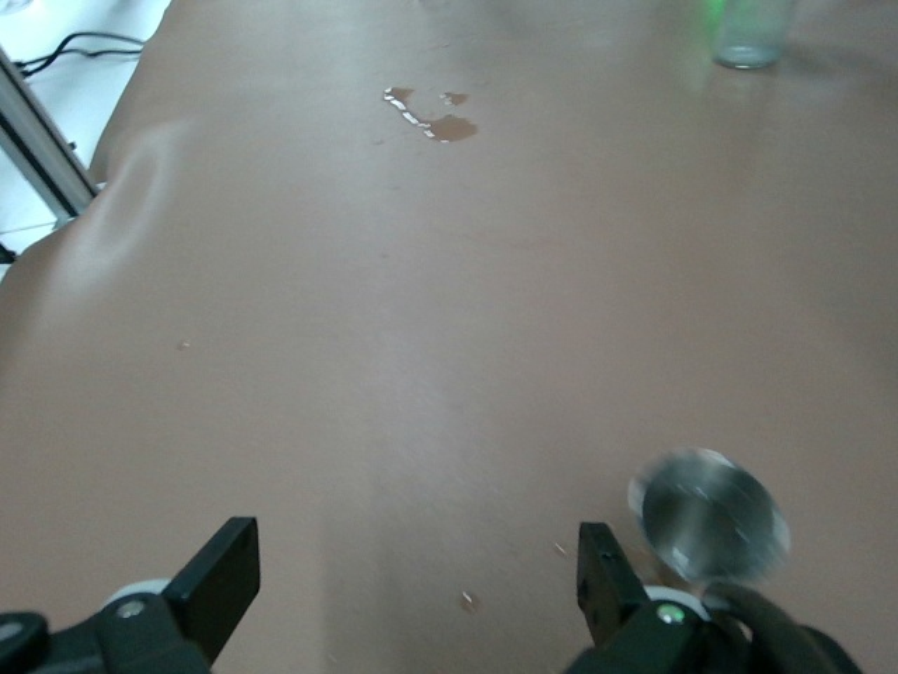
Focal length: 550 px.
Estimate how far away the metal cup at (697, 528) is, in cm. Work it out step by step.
Real size: about 5.1 cm
Edges: (663, 563), (751, 474)
Apparent size = sqrt((751 - 663)^2 + (563 - 474)^2) = 125 px
Distance = focal length * real size / apparent size = 550 * 5.1 / 125 = 22.4 cm
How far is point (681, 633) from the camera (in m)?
0.098
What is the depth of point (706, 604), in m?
0.126
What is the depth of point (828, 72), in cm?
60.1
